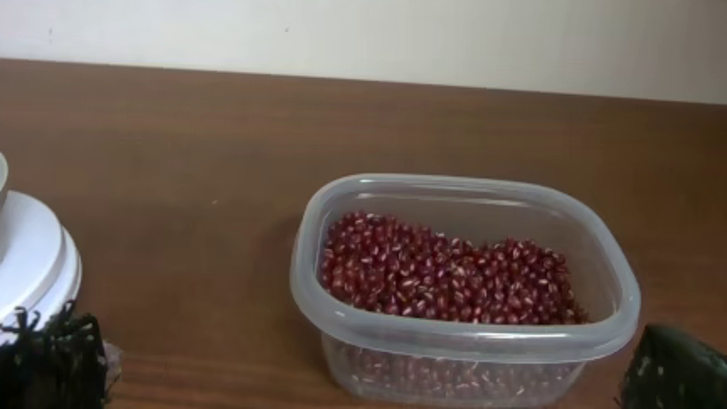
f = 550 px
To line the gripper up with the bowl seen at column 443, row 364, it needs to move 3.0 centimeters to the right.
Along the tool axis, the bowl seen at column 443, row 364 sits beyond the tool tip by 10.9 centimeters.
